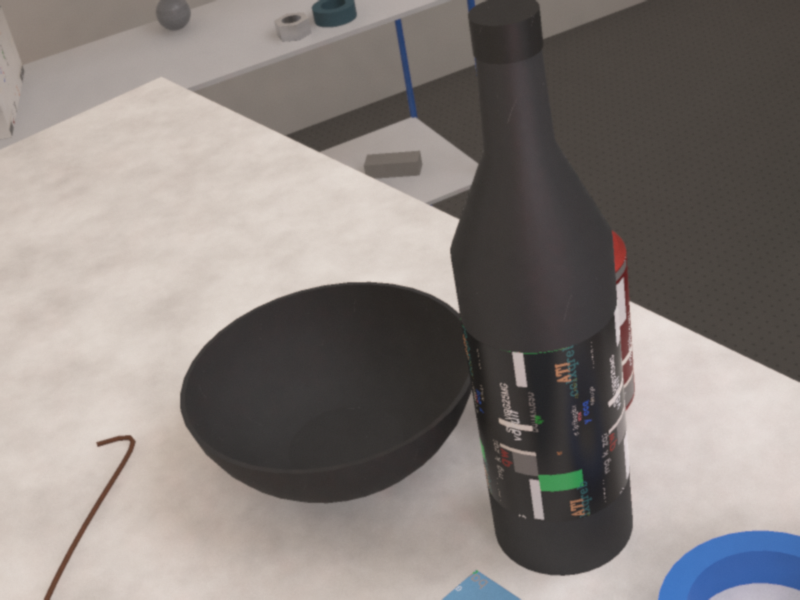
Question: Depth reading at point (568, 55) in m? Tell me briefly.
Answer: 3.273 meters.

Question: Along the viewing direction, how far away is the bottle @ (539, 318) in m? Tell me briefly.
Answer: Roughly 0.560 meters.

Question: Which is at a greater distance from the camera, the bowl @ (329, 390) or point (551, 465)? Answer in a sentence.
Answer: The bowl @ (329, 390) is more distant.

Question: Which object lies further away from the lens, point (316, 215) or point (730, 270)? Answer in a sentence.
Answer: Point (730, 270) is further away.

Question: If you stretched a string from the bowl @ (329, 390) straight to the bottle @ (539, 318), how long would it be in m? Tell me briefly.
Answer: Just about 0.270 meters.

